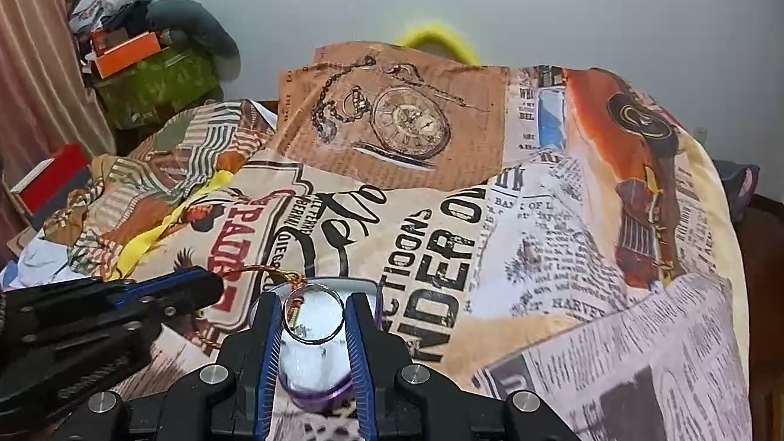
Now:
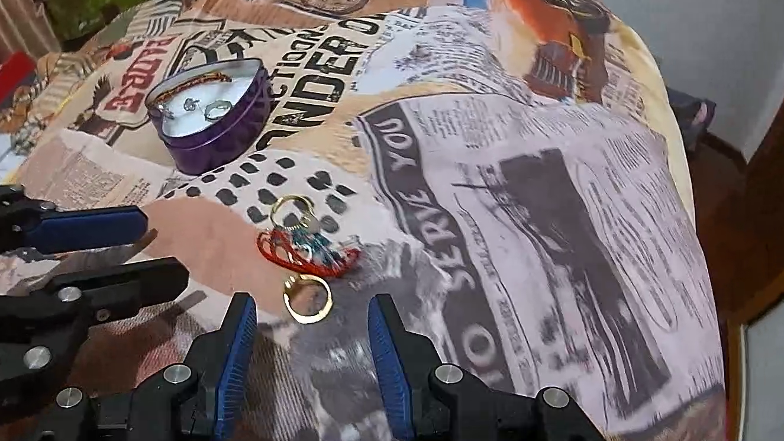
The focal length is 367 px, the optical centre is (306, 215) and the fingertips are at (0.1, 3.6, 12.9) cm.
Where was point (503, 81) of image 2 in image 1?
[606, 290]
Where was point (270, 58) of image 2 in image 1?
[376, 260]
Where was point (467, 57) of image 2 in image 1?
[575, 263]
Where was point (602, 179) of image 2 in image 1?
[679, 380]
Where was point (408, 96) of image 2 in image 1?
[530, 342]
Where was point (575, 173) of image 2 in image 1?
[659, 385]
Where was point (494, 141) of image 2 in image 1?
[598, 376]
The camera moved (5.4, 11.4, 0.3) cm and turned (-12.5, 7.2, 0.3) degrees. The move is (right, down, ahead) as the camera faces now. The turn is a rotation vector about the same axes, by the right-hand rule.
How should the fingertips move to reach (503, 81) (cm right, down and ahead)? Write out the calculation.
Match in image 1: (606, 290)
Lens distortion: too large to triangulate
Estimated depth: about 24.5 cm
Right of the camera: about 15.5 cm
Down from the camera: about -10.5 cm
From the fingertips = (right, down, depth) - fingertips = (15.5, -10.5, 24.5) - (0.1, 3.6, 12.9) = (15.4, -14.1, 11.6) cm
Between the fingers? no
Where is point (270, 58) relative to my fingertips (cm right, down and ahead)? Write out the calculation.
Match in image 1: (376, 260)
Lens distortion: too large to triangulate
Estimated depth: about 31.6 cm
Right of the camera: about -3.3 cm
Down from the camera: about -14.4 cm
From the fingertips = (right, down, depth) - fingertips = (-3.3, -14.4, 31.6) - (0.1, 3.6, 12.9) = (-3.4, -18.0, 18.7) cm
Between the fingers? no
